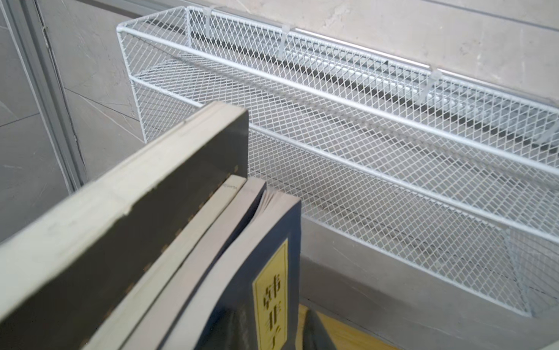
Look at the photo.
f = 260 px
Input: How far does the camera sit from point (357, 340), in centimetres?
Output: Around 27 centimetres
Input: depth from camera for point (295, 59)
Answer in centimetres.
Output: Around 29 centimetres
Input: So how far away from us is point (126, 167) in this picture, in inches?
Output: Around 4 inches
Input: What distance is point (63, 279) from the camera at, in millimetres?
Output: Around 64 millimetres
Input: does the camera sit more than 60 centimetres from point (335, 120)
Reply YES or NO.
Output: NO
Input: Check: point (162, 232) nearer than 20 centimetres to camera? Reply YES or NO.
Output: YES
